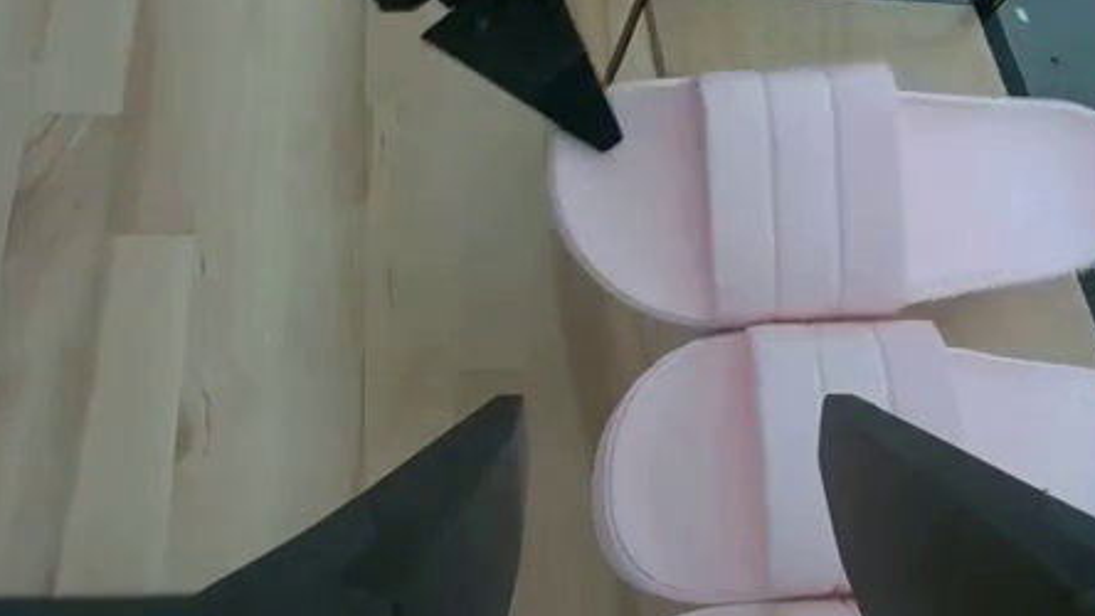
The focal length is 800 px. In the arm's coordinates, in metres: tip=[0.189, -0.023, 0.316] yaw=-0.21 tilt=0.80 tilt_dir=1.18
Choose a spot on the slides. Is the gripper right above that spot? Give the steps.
Slides: at (676, 550)
Where the gripper would land: (508, 586)
Error right in the image ≈ 0.042 m
Error up in the image ≈ 0.001 m
Image right, in the arm's axes = (cos(yaw), sin(yaw)) = (cos(-0.21), sin(-0.21)) = (0.978, -0.208)
Image up, in the arm's axes = (-sin(yaw), cos(yaw)) = (0.208, 0.978)
Move = error right · image right + error up · image up = 0.042 · (0.978, -0.208) + 0.001 · (0.208, 0.978) = (0.041, -0.008) m
Target = tip + move = (0.189, -0.023) + (0.041, -0.008) = (0.230, -0.031) m
Length of the move = √(0.041² + (-0.008)²) = 0.042 m
Lined up (within 0.02 m)? 0.042 ≥ 0.02, so no
